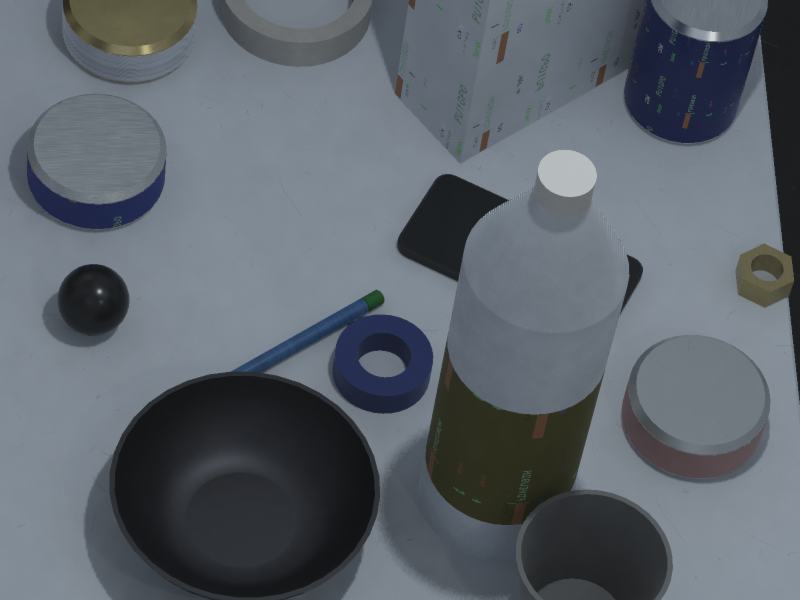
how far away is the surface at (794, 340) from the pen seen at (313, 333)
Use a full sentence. As the crow flies, the pen seen at (313, 333) to the surface at (794, 340) is 1.28 m.
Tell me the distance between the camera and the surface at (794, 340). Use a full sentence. The depth of the surface at (794, 340) is 3.09 m.
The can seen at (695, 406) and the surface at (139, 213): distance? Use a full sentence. The Euclidean distance from the can seen at (695, 406) to the surface at (139, 213) measures 0.36 m.
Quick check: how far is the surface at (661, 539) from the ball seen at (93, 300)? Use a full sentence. The 3D distance between the surface at (661, 539) and the ball seen at (93, 300) comes to 0.37 m.
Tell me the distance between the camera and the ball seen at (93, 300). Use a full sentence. Along the camera's viewing axis, the ball seen at (93, 300) is 1.84 m out.
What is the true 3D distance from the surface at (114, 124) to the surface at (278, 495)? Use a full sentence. The surface at (114, 124) and the surface at (278, 495) are 0.27 m apart.
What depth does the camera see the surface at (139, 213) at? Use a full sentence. The surface at (139, 213) appears at a camera distance of 1.92 m.
